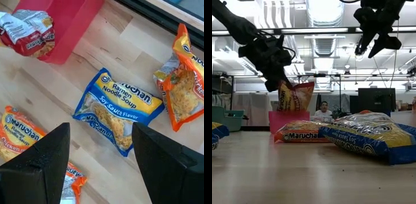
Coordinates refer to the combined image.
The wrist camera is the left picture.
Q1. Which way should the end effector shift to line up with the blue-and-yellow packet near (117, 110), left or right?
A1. right

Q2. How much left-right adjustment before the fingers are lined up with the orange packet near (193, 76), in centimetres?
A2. right 13.7 cm

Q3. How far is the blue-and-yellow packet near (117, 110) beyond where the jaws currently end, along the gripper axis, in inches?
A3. around 7.5 in

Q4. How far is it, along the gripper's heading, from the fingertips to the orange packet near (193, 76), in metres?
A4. around 0.155 m

